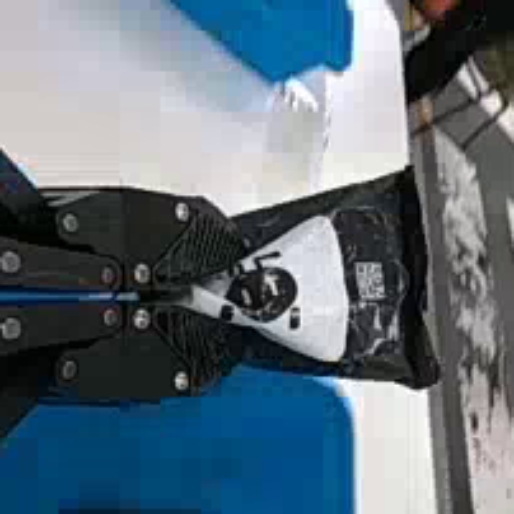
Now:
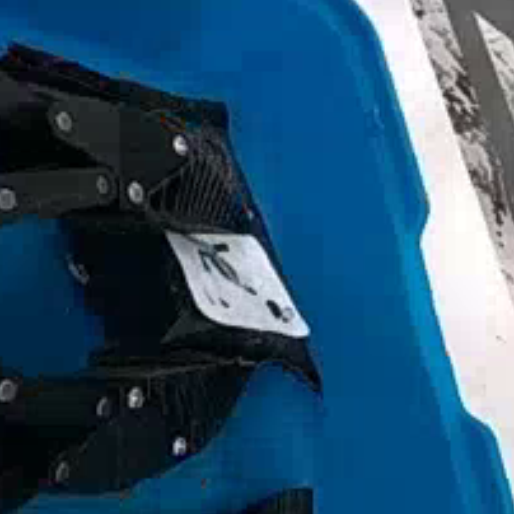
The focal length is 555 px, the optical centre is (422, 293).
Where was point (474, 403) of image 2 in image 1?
out of view
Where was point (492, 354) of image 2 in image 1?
out of view
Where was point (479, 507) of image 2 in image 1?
out of view
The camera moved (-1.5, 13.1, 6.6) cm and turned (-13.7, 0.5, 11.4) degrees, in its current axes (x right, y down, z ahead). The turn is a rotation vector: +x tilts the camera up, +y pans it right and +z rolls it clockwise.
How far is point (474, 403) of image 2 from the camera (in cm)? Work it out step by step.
Same point in image 1: out of view, so can't triangulate
Estimated depth ≈ 31.0 cm
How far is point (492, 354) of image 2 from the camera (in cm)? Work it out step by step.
Same point in image 1: out of view, so can't triangulate
Estimated depth ≈ 34.7 cm
